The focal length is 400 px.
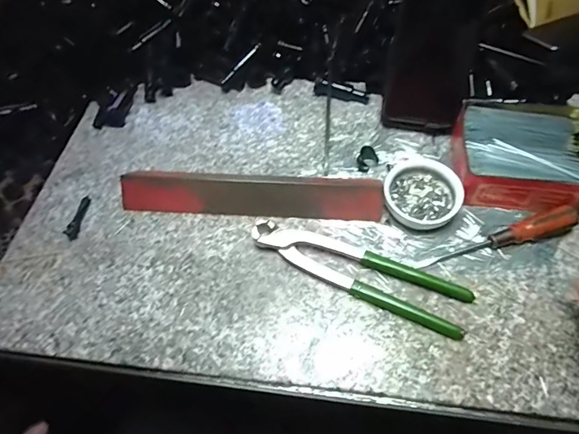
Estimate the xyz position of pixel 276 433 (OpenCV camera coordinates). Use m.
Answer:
(-0.026, 0.451, 0.862)

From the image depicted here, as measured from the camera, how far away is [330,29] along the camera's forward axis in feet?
1.604

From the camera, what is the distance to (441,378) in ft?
1.046

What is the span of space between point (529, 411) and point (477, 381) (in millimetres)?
40

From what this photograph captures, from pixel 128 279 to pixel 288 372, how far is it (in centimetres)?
17.3

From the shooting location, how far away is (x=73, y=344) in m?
0.361

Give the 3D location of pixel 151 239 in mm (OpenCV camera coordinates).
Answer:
(-136, 22, 407)

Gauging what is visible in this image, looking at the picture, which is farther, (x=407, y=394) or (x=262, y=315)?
(x=262, y=315)

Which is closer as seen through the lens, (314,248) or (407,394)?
(407,394)

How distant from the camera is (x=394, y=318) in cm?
34.6

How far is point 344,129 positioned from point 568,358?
0.999ft

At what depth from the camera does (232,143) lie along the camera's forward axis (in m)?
0.465

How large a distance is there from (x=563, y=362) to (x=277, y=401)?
2.165 ft

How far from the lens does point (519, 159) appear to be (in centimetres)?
38.3

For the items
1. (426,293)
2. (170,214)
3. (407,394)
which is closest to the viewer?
(407,394)

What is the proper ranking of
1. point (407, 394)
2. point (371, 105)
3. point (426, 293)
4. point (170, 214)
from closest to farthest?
point (407, 394), point (426, 293), point (170, 214), point (371, 105)

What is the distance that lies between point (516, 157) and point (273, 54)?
0.999 feet

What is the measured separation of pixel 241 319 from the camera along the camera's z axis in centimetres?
35.7

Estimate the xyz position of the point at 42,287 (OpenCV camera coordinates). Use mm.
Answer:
(-231, 65, 394)

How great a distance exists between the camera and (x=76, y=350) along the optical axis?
35.7cm

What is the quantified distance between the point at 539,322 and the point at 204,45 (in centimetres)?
47.2

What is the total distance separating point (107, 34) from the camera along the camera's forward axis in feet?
1.678
